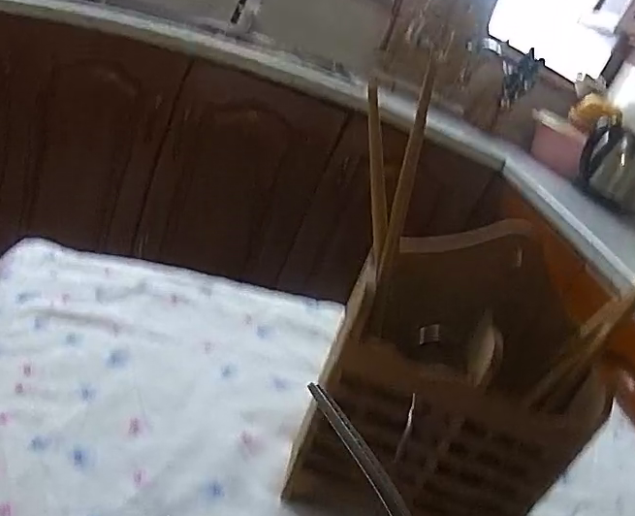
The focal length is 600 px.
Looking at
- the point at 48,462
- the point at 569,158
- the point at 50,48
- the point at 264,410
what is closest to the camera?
the point at 48,462

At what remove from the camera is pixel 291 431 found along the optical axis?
14.25 inches

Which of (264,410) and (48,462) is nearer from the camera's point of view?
(48,462)

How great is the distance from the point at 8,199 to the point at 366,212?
0.762 m

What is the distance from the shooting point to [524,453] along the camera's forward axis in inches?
11.43

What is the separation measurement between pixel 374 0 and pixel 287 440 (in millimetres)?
1450

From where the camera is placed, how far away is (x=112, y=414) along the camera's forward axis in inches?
12.65

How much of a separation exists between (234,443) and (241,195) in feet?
2.936

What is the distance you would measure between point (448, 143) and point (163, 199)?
1.868 ft

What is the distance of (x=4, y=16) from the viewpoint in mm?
1038

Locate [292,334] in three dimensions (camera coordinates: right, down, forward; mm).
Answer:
(-19, 58, 462)

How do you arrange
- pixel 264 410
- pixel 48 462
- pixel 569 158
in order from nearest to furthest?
pixel 48 462 < pixel 264 410 < pixel 569 158

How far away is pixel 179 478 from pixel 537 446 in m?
0.189

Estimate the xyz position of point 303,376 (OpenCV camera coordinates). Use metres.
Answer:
(-0.010, 0.082, 0.416)

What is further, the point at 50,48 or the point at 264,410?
the point at 50,48

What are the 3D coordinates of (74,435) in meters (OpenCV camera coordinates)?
(-0.132, 0.086, 0.295)

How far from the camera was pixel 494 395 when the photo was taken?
0.287 meters

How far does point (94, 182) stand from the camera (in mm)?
1177

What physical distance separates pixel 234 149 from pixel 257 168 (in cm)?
5.9

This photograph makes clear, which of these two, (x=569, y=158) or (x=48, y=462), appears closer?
(x=48, y=462)

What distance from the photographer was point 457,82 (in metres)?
1.470

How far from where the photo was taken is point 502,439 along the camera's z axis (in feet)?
0.956

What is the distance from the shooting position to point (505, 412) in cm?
28.7
